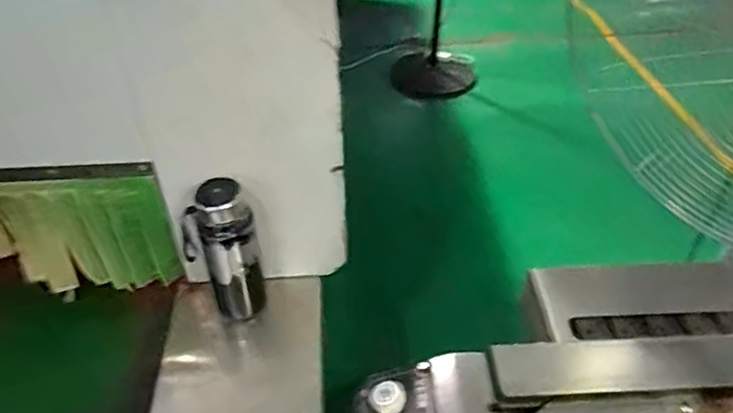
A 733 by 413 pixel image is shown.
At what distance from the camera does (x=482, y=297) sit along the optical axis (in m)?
2.414

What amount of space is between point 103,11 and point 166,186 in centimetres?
27.3

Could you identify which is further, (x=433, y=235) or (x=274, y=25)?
(x=433, y=235)

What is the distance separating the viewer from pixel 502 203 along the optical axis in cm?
245.8

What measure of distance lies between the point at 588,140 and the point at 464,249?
664mm

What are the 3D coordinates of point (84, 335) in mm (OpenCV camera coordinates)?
(-480, 218, 1038)

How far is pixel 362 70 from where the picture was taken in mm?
2848

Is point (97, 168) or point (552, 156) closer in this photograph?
point (97, 168)

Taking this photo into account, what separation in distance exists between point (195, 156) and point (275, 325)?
1.030 ft

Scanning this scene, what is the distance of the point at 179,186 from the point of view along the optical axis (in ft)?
2.962

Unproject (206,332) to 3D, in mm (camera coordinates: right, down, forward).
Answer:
(-259, 204, 985)

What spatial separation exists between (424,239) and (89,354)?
5.346ft

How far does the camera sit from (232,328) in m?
1.002

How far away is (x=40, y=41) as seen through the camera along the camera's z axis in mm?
748

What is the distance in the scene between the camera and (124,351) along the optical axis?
101.0 cm

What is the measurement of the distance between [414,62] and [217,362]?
206.9cm

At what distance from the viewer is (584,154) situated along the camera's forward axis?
233.9 cm

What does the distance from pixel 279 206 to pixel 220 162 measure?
11.1 cm

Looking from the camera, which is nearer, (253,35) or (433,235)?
(253,35)

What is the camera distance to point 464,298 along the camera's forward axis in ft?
7.935

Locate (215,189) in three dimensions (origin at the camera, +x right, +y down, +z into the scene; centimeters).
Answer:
(-21.5, -2.4, 85.4)

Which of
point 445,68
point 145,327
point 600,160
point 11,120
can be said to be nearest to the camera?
point 11,120

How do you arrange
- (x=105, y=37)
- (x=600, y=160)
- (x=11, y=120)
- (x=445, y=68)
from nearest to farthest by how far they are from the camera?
1. (x=105, y=37)
2. (x=11, y=120)
3. (x=600, y=160)
4. (x=445, y=68)
